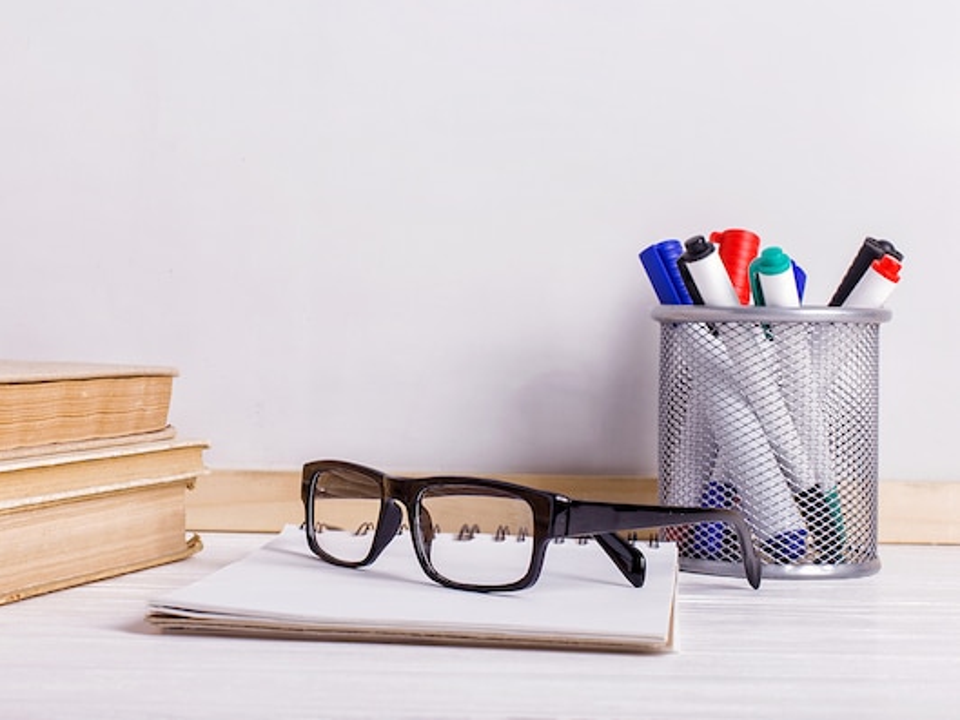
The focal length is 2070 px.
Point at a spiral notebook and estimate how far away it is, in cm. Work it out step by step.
Position in the image: (427, 606)
Endpoints: (151, 603), (674, 606)
Size in the image = sqrt((674 - 151)**2 + (606 - 603)**2) = 523 px
True size ~ 16.6 cm
Depth = focal length * true size / size in the image = 2070 * 16.6 / 523 = 65.7 cm
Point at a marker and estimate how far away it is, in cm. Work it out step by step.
Position in the image: (746, 410)
Endpoints: (699, 236), (786, 559)
Size in the image = sqrt((786 - 699)**2 + (559 - 236)**2) = 335 px
True size ~ 12.3 cm
Depth = focal length * true size / size in the image = 2070 * 12.3 / 335 = 76.0 cm
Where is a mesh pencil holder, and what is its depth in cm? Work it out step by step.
Position in the image: (772, 436)
Endpoints: (746, 309), (801, 577)
Size in the image = sqrt((801 - 746)**2 + (577 - 309)**2) = 274 px
True size ~ 10.1 cm
Depth = focal length * true size / size in the image = 2070 * 10.1 / 274 = 76.3 cm
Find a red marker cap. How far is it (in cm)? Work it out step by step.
Position in the image: (737, 258)
Endpoints: (732, 229), (746, 303)
Size in the image = sqrt((746 - 732)**2 + (303 - 229)**2) = 75 px
True size ~ 2.9 cm
Depth = focal length * true size / size in the image = 2070 * 2.9 / 75 = 80.0 cm
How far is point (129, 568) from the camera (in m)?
0.755
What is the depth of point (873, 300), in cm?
77.5
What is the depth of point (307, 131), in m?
0.879
